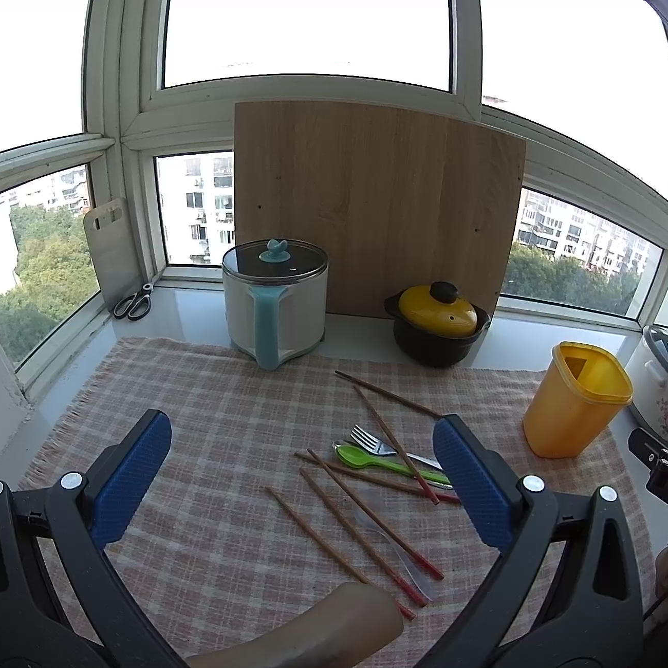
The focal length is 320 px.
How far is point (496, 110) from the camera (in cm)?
44.9
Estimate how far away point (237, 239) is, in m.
0.598
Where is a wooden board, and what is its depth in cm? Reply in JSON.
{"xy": [407, 198], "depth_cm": 51.6}
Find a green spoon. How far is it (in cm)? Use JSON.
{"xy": [355, 458], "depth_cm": 36.1}
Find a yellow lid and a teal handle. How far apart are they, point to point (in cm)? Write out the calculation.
Yellow lid: pixel (435, 307), depth ≈ 48.4 cm
Teal handle: pixel (267, 295), depth ≈ 42.2 cm
Gap across the image ≈ 26.6 cm
Depth gap = 48.4 - 42.2 = 6.2 cm
Straight-line distance = sqrt(gap across the image^2 + depth gap^2) = sqrt(26.6^2 + 6.2^2) = 27.3 cm
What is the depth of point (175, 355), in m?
0.523
